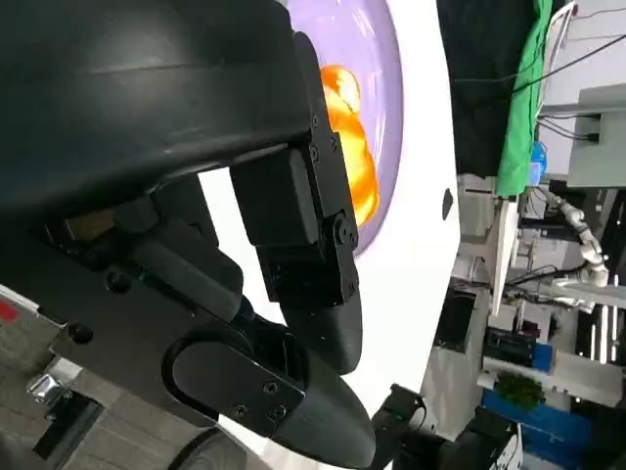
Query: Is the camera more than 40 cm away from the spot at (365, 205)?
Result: No.
